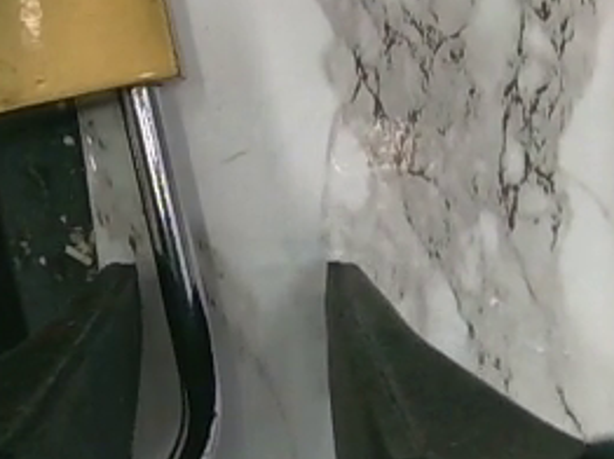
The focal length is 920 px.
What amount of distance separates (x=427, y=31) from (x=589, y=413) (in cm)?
7.1

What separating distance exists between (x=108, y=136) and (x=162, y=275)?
25 millimetres

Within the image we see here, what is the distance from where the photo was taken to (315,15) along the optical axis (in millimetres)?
155

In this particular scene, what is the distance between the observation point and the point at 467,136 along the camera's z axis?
15.8 cm

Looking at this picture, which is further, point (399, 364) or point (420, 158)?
point (420, 158)

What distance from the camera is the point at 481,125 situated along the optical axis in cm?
15.9

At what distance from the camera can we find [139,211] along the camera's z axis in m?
0.154

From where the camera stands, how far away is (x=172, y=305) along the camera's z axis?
0.152 metres

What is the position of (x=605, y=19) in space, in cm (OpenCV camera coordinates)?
(5.2, -3.7, 16.0)

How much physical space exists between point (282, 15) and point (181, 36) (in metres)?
0.017

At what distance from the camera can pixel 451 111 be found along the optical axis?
0.158m

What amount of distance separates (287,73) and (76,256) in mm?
47

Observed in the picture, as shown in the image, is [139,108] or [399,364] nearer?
[399,364]

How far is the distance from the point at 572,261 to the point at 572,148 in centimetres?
1.9

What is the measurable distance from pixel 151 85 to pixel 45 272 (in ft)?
0.121

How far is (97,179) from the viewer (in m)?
0.153

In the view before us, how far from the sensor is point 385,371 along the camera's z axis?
9.9 centimetres

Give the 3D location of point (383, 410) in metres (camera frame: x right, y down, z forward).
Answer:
(0.007, 0.017, 0.089)

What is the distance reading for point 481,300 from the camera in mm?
160

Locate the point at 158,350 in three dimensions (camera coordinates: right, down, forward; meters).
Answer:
(-0.025, 0.020, 0.155)
